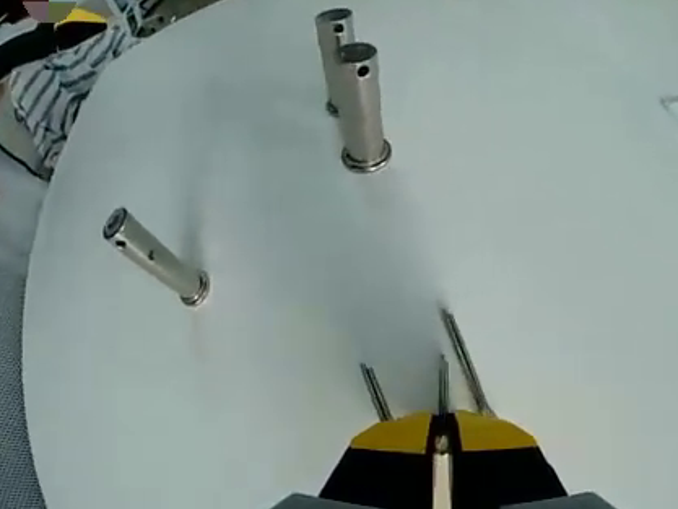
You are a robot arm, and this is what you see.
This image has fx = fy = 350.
[request] Is the surface at <275, 41> further back in the scene than the point near <443, 381>?
[reply] yes
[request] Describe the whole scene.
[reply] A wrist or hand-held camera looks down at a pale, round-edged surface with cylindrical metal pins standing on it. A black and yellow gripper with thin metal prongs reaches in from the bottom. Striped fabric and some clutter show beyond the surface at the upper left.
[request] what is distance of the surface at <498, 264> to the camera
[reply] about 14.2 centimeters
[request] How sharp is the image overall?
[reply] The image is a little soft and hazy, though the main objects are still easy to make out.
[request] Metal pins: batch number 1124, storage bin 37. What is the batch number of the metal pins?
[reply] Batch number 1124
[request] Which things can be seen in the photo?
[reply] Metal pins, a white table, a black and yellow gripper with thin metal prongs, and some striped fabric.
